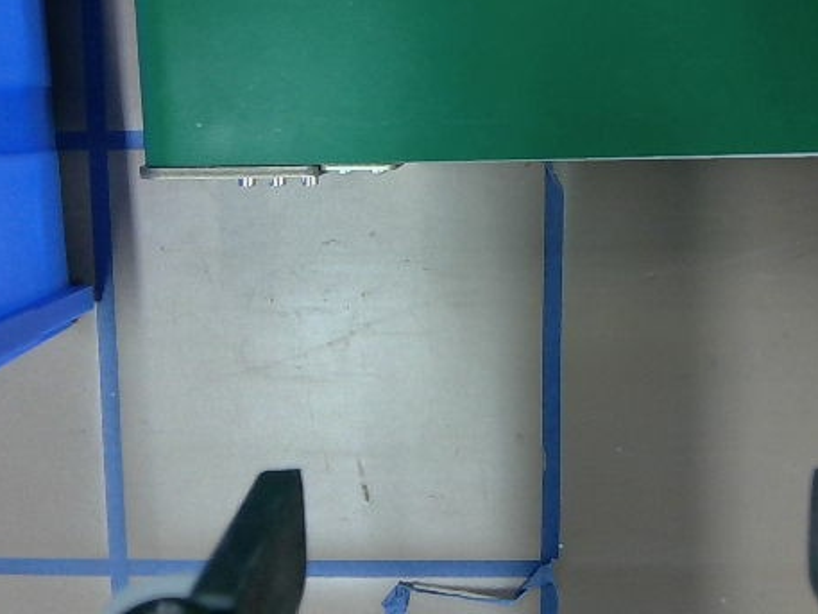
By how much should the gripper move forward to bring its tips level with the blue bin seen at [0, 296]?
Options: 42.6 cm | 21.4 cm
21.4 cm
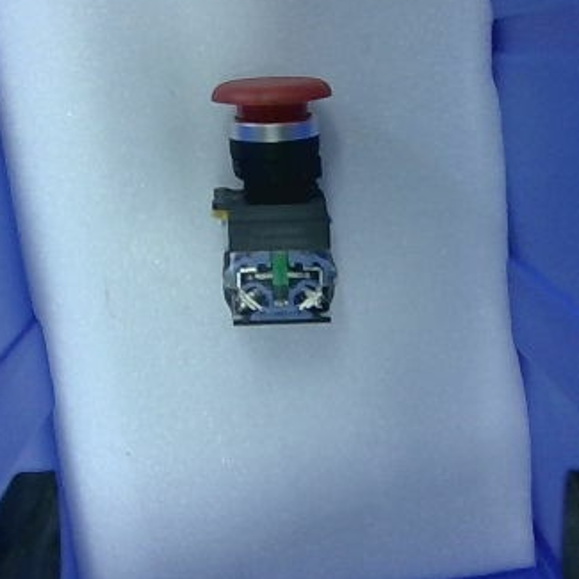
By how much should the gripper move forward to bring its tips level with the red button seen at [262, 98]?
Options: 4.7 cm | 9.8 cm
9.8 cm
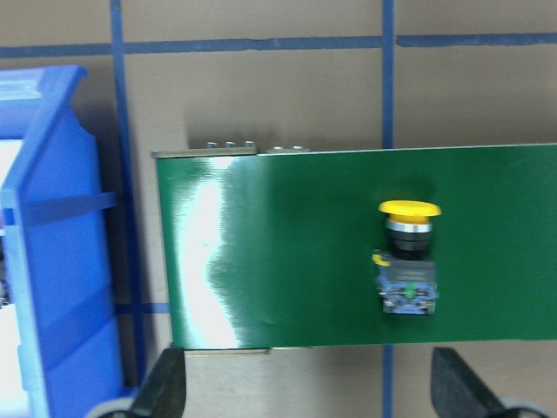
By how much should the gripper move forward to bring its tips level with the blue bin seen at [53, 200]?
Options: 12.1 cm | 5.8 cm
12.1 cm
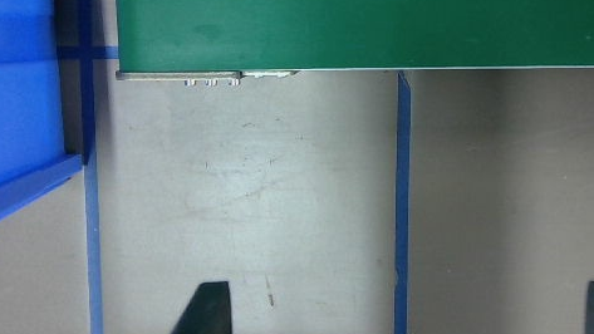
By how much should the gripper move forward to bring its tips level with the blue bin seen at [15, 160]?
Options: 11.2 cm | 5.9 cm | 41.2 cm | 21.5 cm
21.5 cm
